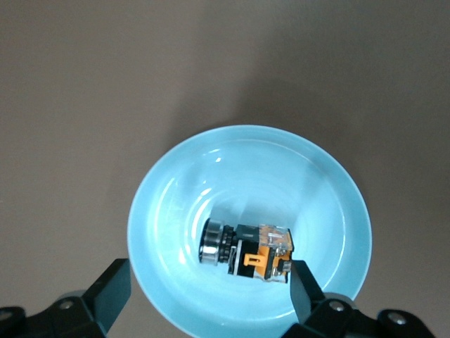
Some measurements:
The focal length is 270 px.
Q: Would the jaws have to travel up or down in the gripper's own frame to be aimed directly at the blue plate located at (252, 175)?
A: up
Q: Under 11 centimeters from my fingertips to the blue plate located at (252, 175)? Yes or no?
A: yes
